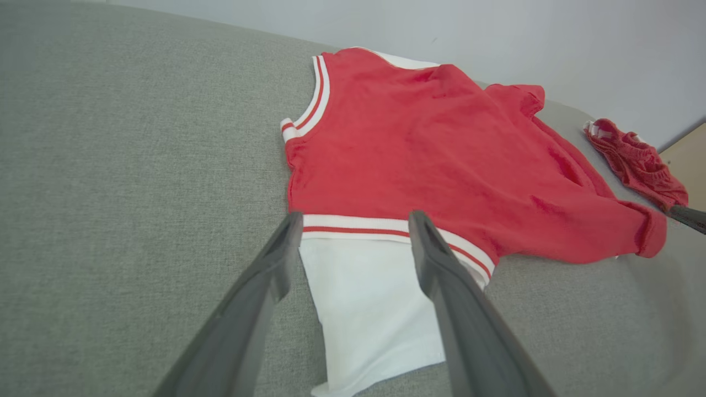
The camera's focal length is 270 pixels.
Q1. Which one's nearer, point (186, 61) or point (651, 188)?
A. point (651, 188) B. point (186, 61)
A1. B

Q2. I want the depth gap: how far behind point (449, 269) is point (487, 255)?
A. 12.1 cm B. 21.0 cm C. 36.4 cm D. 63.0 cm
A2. A

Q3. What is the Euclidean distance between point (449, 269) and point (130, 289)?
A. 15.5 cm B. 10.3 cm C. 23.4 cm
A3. A

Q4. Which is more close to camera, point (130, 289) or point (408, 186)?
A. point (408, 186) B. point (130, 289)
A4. B

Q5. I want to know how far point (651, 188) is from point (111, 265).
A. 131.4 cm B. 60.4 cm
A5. B

